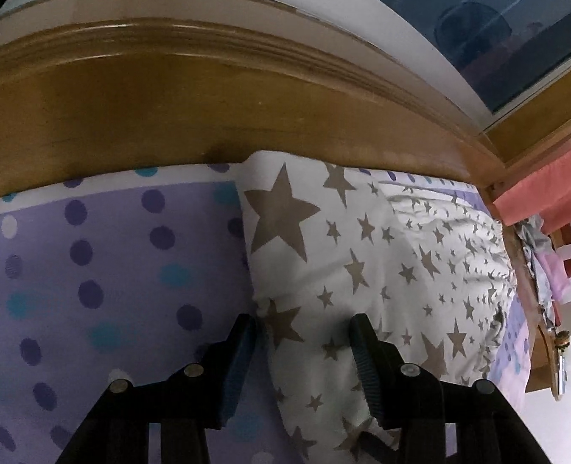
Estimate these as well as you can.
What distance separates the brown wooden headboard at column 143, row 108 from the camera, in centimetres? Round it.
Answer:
about 9 cm
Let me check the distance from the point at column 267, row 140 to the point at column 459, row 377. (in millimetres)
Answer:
about 239 mm
